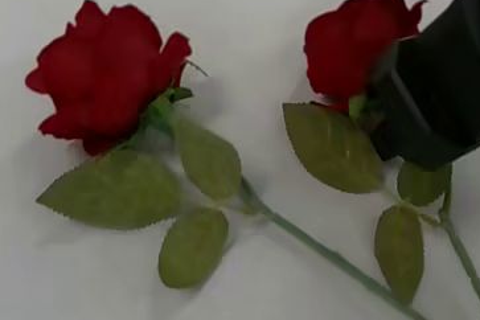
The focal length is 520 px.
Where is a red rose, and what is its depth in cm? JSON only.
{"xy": [99, 82], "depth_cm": 27.0}
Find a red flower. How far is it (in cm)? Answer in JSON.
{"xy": [341, 53], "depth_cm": 31.1}
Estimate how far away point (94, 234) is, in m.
0.289
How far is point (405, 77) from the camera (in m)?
0.246
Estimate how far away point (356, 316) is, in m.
0.293
